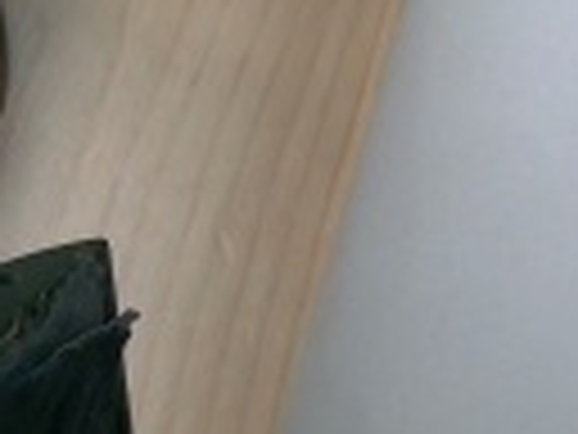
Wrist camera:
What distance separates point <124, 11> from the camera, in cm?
Close to 22.8 centimeters.
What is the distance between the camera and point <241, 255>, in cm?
It's 20.2 centimeters away.
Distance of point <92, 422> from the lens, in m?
Around 0.089 meters.
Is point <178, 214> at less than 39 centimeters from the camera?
Yes
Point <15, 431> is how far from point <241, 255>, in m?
About 0.126 meters apart.
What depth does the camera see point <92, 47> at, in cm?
It's about 22.3 centimeters away.
